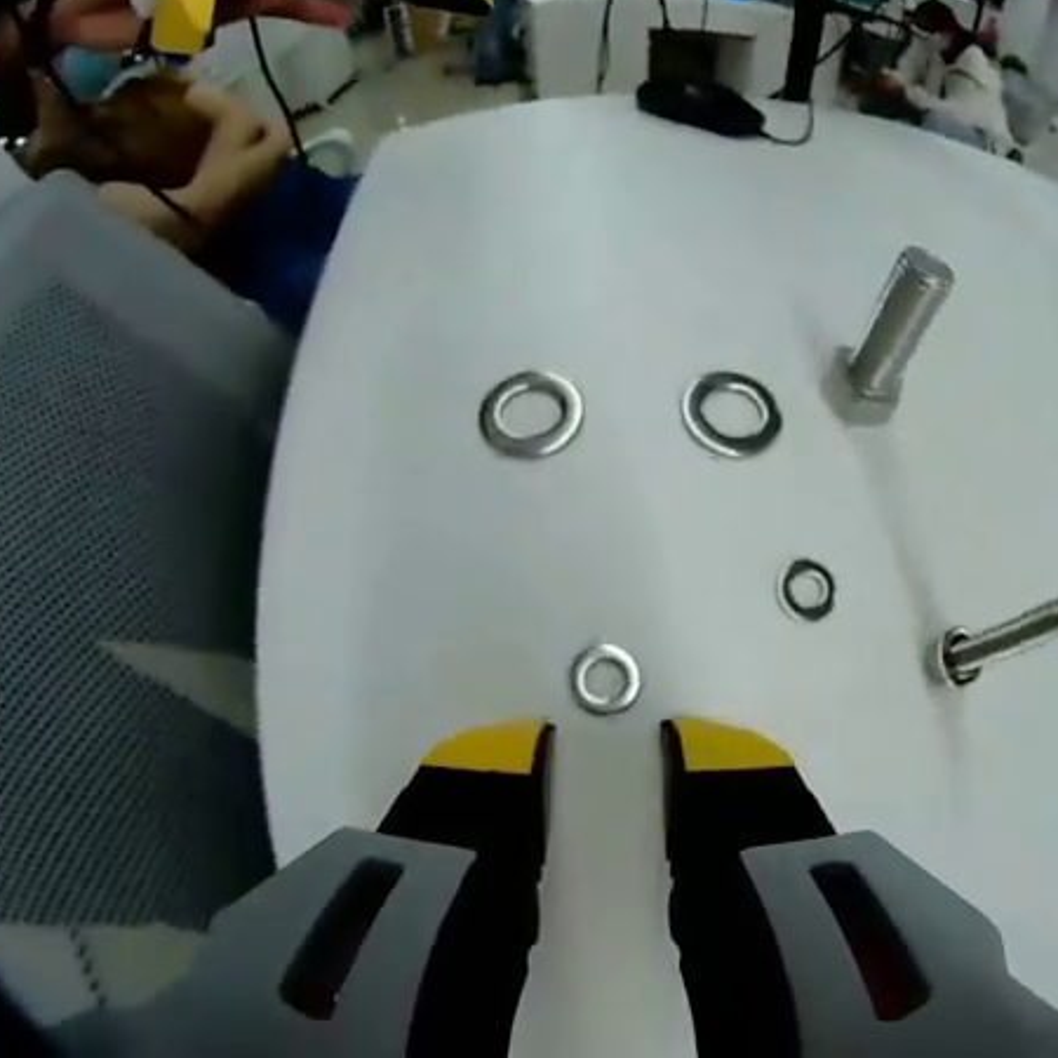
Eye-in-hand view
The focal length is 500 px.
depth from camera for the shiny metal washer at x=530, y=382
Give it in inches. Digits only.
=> 7.0
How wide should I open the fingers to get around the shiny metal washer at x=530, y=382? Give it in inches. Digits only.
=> 1.4
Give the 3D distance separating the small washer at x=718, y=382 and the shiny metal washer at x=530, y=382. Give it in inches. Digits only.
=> 2.7
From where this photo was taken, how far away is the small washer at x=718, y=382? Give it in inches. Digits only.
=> 6.9
